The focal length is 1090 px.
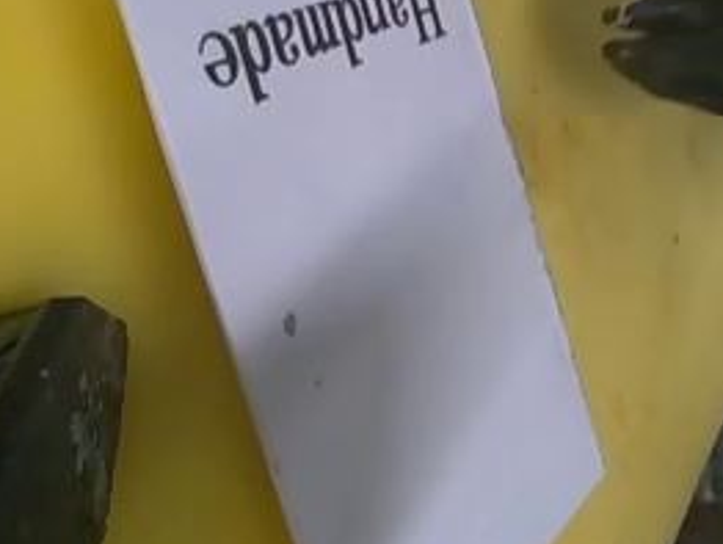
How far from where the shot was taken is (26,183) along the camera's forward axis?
0.095 meters

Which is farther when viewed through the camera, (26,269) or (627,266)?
(627,266)

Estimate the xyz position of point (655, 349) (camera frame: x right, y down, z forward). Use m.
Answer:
(0.058, 0.015, 0.213)

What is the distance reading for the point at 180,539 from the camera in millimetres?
104

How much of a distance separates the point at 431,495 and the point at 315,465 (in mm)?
23

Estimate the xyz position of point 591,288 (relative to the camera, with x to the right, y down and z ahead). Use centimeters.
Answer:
(4.0, 0.3, 18.9)

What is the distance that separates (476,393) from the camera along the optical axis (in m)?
0.140

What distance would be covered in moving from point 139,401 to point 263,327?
0.54 inches

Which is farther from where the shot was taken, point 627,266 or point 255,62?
point 627,266

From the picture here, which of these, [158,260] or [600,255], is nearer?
[158,260]

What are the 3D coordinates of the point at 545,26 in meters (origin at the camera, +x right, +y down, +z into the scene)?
(0.032, -0.042, 0.186)

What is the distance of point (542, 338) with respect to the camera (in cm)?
15.7

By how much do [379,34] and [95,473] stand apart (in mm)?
65

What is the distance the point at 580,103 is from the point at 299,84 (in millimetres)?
93

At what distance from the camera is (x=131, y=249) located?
0.341 ft

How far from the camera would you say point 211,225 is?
10.0 cm

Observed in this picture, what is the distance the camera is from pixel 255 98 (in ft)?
0.353

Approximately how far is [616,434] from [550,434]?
4.1 cm

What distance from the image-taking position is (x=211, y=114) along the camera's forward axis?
102mm

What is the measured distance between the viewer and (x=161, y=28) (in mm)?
97

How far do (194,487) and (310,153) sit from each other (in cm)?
3.6
